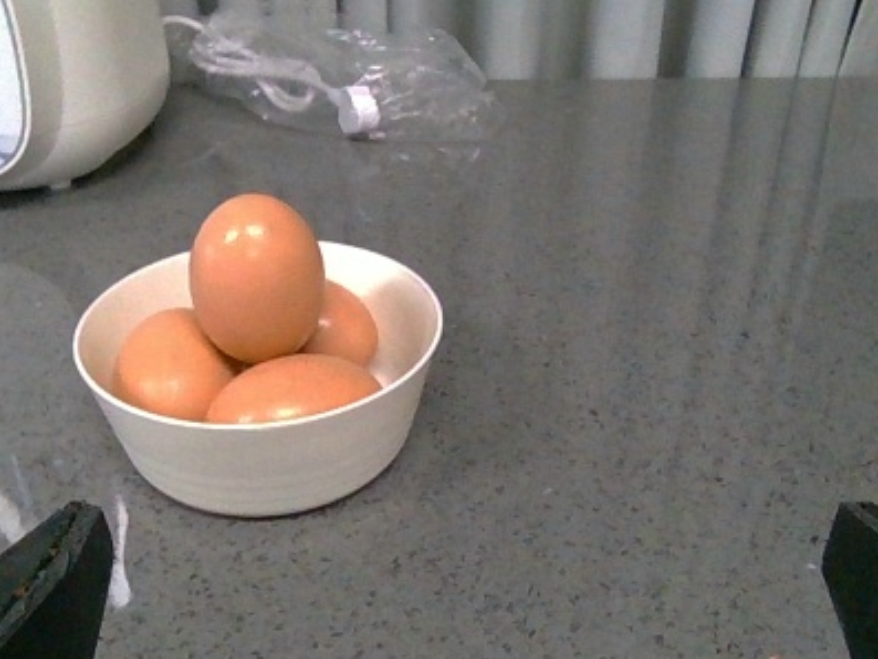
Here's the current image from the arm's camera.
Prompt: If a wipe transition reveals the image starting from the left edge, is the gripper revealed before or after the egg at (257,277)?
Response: After

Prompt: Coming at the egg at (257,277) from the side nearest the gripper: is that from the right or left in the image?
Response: Right

